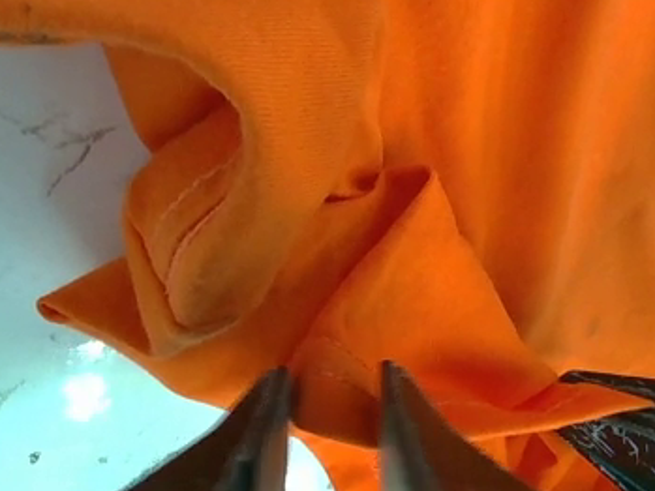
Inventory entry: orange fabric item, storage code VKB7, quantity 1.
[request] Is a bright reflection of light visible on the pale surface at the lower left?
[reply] Yes, it is.
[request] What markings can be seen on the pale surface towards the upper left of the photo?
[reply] Dark, scratch-like marks
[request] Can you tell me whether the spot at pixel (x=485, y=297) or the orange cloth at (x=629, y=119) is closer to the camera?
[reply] the spot at pixel (x=485, y=297)
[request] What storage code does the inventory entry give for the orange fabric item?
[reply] The storage code given for the orange fabric item is VKB7.
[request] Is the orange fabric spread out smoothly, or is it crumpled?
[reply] The orange fabric is crumpled, with several folds.
